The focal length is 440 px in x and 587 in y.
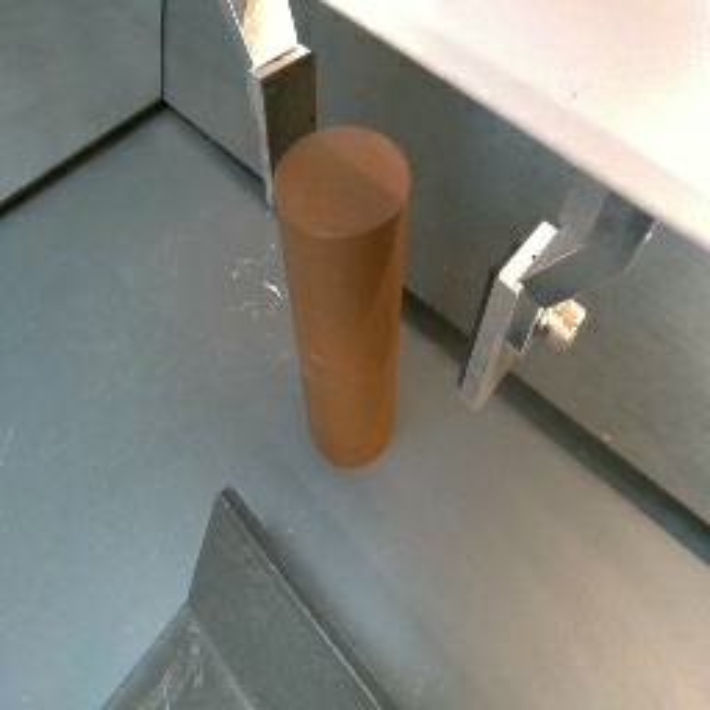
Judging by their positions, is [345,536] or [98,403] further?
[98,403]

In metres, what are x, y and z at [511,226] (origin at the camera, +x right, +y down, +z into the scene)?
(0.076, -0.046, 0.200)

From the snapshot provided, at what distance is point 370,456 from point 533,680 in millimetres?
87

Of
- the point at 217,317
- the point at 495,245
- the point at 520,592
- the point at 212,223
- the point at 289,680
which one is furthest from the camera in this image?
the point at 212,223

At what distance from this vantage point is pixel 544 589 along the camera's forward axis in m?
0.17

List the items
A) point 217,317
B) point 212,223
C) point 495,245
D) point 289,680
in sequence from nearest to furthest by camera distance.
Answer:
point 289,680, point 495,245, point 217,317, point 212,223

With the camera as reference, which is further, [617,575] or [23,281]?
[23,281]

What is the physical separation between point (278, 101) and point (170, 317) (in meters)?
0.14

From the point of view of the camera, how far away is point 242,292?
0.25 metres

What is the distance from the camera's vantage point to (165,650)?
0.15m

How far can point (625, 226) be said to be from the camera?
89mm

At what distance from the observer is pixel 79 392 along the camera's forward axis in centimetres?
21.8

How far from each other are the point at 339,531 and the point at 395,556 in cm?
2.4

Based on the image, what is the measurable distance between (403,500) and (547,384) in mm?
76

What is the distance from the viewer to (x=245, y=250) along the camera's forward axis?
262mm

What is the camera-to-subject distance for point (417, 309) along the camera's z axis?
0.774 feet

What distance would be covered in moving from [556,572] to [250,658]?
118 mm

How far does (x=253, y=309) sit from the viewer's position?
240 millimetres

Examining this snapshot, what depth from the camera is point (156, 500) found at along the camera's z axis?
0.19m

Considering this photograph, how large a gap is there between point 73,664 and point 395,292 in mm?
156

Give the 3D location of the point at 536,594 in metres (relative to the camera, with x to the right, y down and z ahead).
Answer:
(0.073, 0.068, 0.166)

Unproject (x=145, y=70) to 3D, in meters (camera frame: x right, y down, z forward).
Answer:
(-0.152, -0.164, 0.326)

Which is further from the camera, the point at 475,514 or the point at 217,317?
the point at 217,317
